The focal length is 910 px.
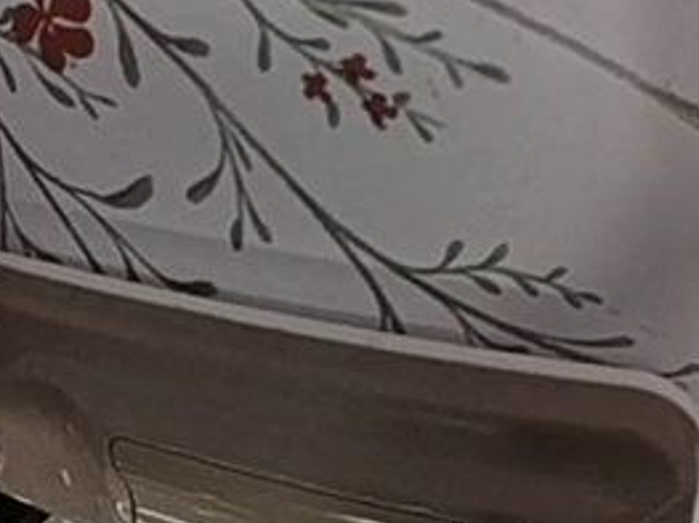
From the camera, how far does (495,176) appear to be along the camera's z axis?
4.20 inches

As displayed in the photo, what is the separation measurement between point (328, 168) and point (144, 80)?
0.029m

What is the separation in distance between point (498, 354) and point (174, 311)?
0.044 metres

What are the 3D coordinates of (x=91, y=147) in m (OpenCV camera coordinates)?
(-0.038, -0.016, 0.131)

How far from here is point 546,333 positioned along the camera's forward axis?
115 millimetres

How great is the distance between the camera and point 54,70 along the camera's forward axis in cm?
12.7

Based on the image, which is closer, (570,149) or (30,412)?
(570,149)

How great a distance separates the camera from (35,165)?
13.8 cm

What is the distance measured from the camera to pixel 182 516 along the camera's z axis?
125mm

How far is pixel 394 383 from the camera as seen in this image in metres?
0.109

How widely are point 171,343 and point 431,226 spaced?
3.8 cm

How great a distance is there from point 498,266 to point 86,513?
2.99 inches

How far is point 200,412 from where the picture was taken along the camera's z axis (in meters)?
0.117

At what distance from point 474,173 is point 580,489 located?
0.039 m

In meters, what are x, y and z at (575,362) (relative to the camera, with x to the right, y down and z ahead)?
(0.028, 0.013, 0.110)

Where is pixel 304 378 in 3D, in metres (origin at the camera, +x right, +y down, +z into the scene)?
(-0.006, 0.015, 0.113)

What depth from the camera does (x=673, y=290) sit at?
0.105 meters

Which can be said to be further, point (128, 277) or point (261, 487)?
point (128, 277)

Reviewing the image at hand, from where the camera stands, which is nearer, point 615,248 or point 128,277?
point 615,248

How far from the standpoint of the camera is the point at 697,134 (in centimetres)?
9.4
